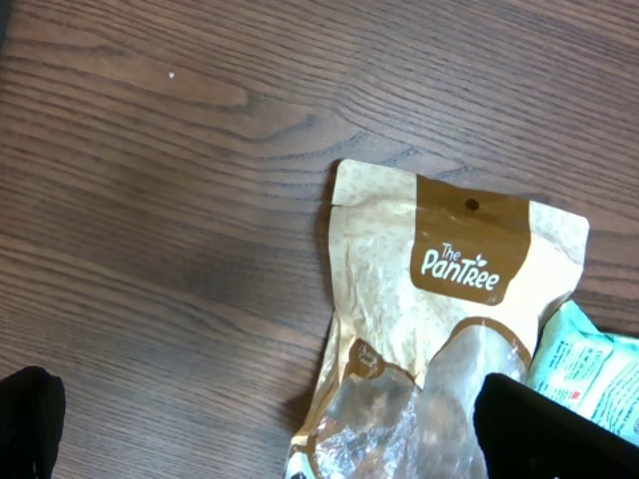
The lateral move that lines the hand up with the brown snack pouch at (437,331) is 9.1 cm to the right.
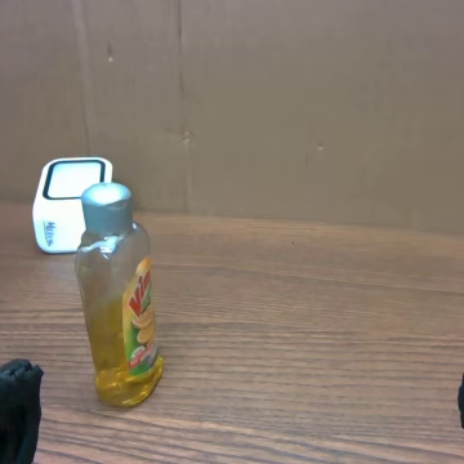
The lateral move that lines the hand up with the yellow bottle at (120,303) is 9.6 cm to the left.
